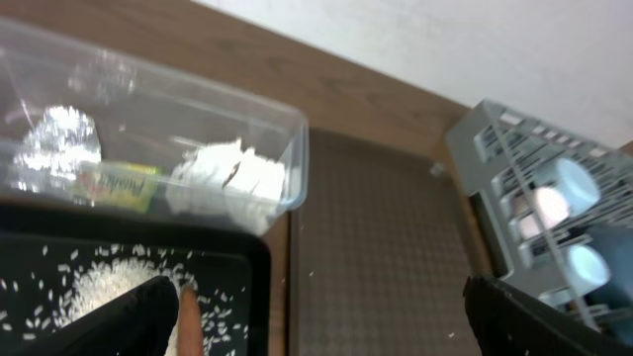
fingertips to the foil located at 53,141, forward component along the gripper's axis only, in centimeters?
23.7cm.

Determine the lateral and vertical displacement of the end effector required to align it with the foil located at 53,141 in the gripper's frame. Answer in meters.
0.271m to the left and 0.037m down.

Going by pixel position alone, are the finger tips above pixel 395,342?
Yes.

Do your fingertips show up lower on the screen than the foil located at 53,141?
Yes.

